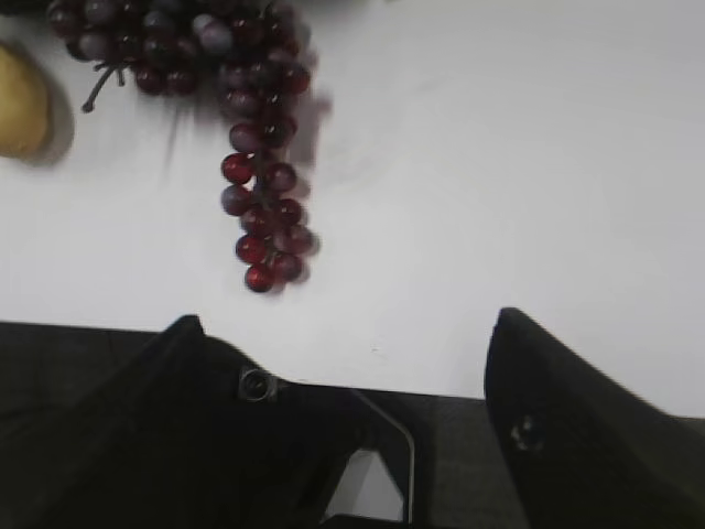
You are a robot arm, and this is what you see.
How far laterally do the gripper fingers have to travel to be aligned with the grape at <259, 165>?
Left by 0.046 m.
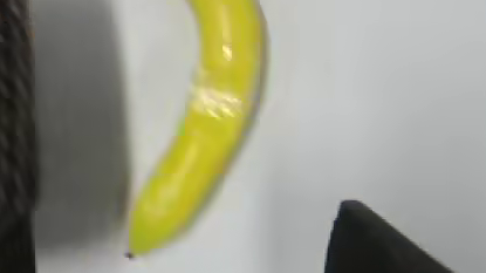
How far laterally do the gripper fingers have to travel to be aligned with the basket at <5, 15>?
Left by 0.072 m.
